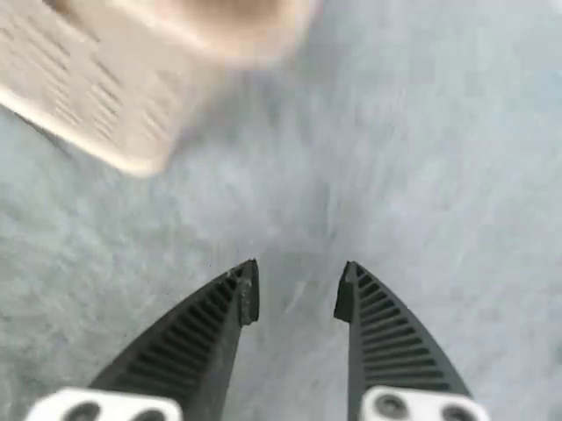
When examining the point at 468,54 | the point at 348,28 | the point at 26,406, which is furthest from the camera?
the point at 468,54

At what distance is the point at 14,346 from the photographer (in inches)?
7.30

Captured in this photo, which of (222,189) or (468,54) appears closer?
(222,189)

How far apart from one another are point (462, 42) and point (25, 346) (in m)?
0.380

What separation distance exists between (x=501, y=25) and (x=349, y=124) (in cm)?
20.9

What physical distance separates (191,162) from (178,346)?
0.153 metres

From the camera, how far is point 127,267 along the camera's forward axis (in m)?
0.210

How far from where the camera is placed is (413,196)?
302 mm

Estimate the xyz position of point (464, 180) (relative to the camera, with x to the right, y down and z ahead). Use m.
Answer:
(0.154, -0.021, 0.326)

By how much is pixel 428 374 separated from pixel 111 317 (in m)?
0.167

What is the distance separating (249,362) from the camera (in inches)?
9.18

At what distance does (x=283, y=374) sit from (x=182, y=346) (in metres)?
0.167

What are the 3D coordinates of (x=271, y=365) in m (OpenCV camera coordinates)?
(-0.002, 0.096, 0.239)

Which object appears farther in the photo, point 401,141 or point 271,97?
point 401,141

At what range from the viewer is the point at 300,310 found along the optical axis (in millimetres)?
251

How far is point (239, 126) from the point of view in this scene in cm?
24.6

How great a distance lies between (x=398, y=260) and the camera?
0.289 meters

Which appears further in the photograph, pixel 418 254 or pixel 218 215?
pixel 418 254

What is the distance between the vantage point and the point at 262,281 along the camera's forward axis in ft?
0.793

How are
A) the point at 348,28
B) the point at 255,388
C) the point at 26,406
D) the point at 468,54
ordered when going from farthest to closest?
the point at 468,54, the point at 348,28, the point at 255,388, the point at 26,406

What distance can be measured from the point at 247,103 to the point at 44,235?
0.135 meters

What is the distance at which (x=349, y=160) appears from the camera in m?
0.278

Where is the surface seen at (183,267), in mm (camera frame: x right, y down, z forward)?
(-51, 35, 222)
